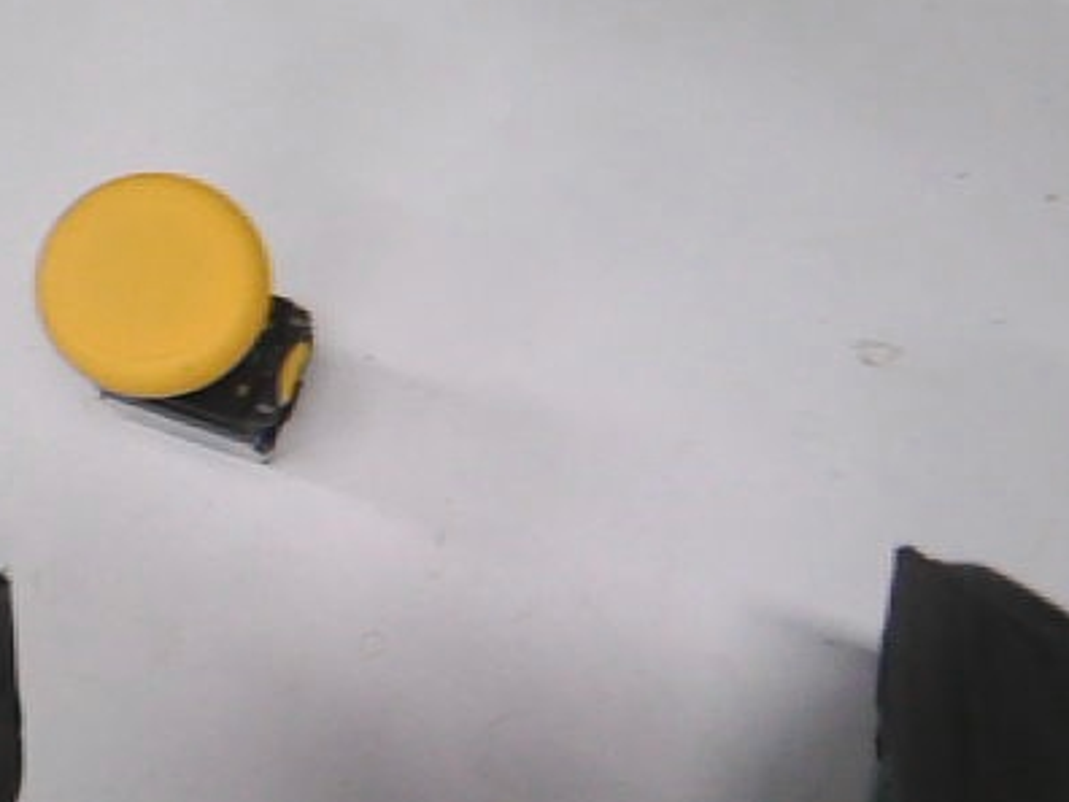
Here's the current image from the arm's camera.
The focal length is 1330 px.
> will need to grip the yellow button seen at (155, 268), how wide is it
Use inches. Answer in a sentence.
The yellow button seen at (155, 268) is approximately 1.4 inches in width.
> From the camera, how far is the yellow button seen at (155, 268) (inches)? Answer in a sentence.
From the viewpoint of this photo, the yellow button seen at (155, 268) is 8.4 inches away.
